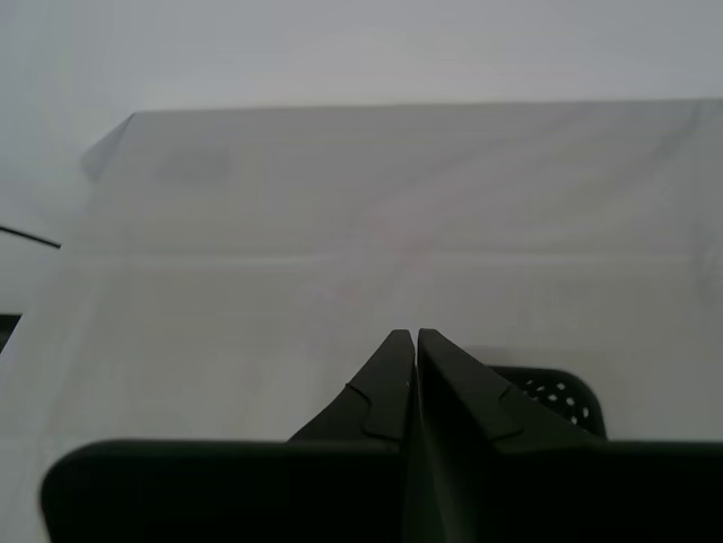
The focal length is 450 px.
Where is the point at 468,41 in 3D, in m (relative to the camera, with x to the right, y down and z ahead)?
(0.104, -0.253, 0.475)

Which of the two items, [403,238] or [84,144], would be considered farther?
[84,144]

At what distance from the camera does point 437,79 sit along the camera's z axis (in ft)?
1.689

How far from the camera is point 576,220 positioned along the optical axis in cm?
42.2

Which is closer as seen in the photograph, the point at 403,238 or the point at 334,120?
the point at 403,238

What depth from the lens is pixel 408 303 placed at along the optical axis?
0.395m

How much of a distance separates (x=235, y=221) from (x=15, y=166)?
388 millimetres

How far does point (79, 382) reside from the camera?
0.385m

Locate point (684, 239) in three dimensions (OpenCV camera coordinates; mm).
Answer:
(284, -33, 400)

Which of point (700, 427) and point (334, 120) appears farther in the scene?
point (334, 120)

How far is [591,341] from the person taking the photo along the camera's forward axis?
0.360 m

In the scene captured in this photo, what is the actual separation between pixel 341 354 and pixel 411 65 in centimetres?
33.8

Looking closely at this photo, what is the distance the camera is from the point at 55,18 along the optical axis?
0.472 m

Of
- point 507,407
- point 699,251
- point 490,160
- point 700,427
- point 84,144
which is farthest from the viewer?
point 84,144

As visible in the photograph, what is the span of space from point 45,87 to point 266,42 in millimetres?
291

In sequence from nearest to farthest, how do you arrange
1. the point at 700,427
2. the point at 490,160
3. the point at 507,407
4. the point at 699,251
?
1. the point at 507,407
2. the point at 700,427
3. the point at 699,251
4. the point at 490,160

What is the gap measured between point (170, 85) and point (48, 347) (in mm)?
328

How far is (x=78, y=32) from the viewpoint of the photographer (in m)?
0.482

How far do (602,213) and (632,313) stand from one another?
10.7cm

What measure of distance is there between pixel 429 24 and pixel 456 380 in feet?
1.577

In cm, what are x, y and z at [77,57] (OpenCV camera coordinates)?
(-34.0, -25.2, 50.6)

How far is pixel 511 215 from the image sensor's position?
0.434 metres

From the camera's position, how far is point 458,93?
0.526 metres
